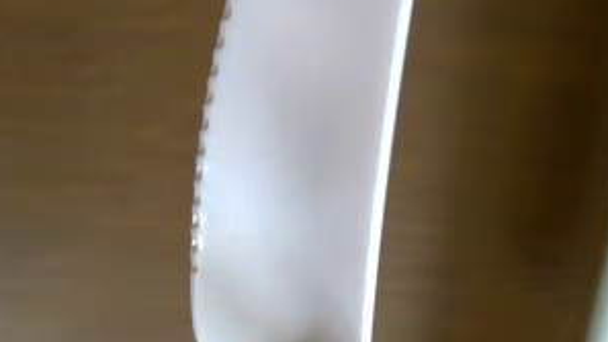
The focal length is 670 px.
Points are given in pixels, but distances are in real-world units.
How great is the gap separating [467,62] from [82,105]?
0.370 ft

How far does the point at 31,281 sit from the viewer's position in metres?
0.20

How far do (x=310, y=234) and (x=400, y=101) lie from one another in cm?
11.8

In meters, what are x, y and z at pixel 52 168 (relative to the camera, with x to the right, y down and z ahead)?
(-0.074, 0.000, 0.200)

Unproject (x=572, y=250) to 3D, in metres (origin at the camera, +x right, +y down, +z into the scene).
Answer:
(0.086, 0.025, 0.208)

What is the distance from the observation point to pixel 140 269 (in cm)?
20.6

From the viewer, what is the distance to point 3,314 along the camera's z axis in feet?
0.68

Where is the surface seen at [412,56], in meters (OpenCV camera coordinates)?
(0.032, -0.033, 0.196)

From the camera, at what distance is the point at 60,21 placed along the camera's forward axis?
192 mm

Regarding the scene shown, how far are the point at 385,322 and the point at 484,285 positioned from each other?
0.03m

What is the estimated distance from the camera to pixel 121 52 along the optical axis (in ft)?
0.64

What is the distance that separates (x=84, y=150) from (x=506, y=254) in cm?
13.3

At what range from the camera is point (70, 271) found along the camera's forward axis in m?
0.20

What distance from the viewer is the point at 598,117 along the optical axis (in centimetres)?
20.0

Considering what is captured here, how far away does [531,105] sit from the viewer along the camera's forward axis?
19.9cm

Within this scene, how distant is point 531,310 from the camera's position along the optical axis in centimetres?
21.2

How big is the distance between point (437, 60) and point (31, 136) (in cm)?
12.0

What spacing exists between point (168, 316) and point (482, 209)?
104 millimetres
